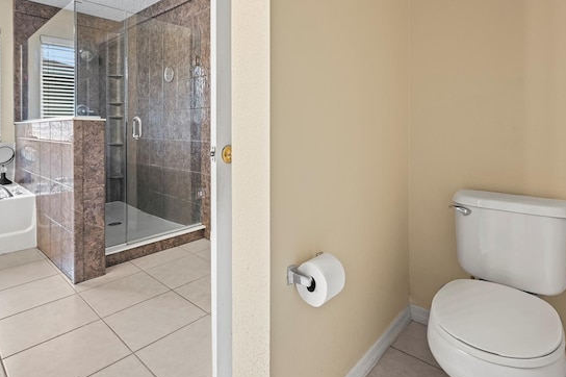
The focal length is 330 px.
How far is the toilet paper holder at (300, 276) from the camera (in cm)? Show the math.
Edges: (286, 274), (315, 281)
Actual span ≈ 8.8 cm
Span in pixels = √((315 − 286)² + (281 − 274)²) = 30 px
Distance from the camera = focal length × actual span ÷ span in pixels = 330 × 8.8 ÷ 30 = 96.8 cm
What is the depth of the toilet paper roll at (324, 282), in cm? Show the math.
Edges: (298, 294), (342, 264)
Actual span ≈ 16.1 cm
Span in pixels = √((342 − 298)² + (294 − 264)²) = 53 px
Distance from the camera = focal length × actual span ÷ span in pixels = 330 × 16.1 ÷ 53 = 100.2 cm
